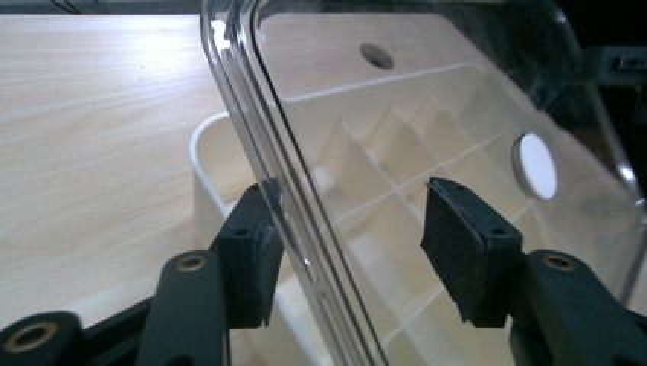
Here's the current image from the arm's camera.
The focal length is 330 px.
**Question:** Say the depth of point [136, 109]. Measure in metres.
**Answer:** 0.235 m

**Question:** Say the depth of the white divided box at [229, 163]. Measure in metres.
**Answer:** 0.191 m

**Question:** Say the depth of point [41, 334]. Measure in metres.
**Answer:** 0.053 m

